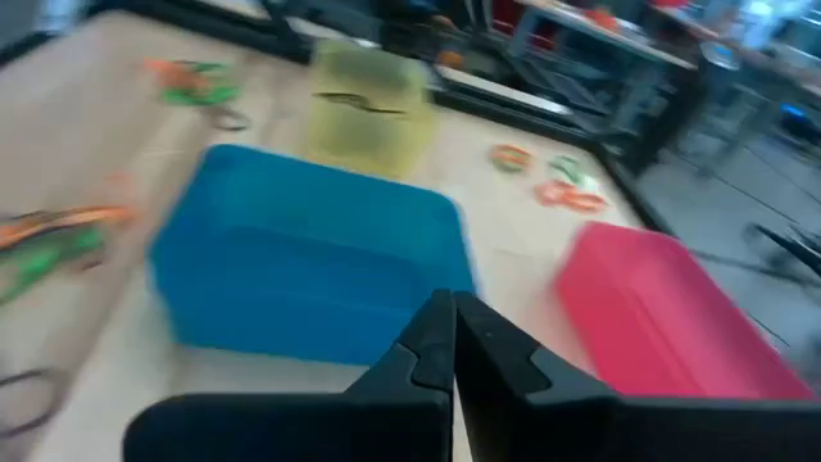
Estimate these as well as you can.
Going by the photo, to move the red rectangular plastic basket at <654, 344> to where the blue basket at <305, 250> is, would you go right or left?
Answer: Left.
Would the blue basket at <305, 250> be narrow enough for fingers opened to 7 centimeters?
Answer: No.
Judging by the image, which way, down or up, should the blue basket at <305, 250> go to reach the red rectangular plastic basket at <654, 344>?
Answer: Down.
